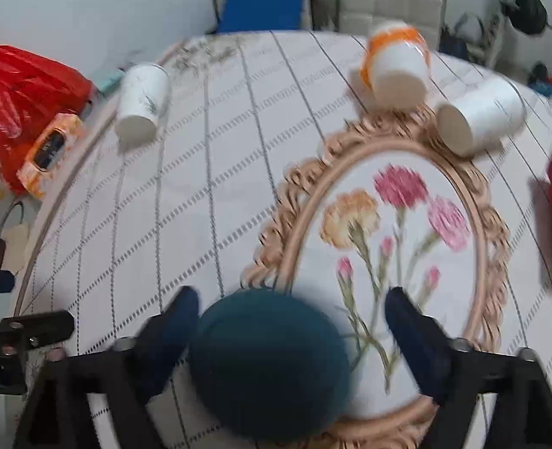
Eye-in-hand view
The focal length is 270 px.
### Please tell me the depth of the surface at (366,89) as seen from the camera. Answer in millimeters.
240 millimeters

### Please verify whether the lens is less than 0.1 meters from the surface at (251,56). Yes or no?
no

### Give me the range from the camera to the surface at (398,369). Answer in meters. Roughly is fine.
0.13 meters

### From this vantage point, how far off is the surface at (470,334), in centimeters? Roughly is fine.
13 centimeters

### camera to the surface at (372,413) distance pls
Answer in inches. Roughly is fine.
5 inches

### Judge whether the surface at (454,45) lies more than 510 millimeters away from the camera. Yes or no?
yes

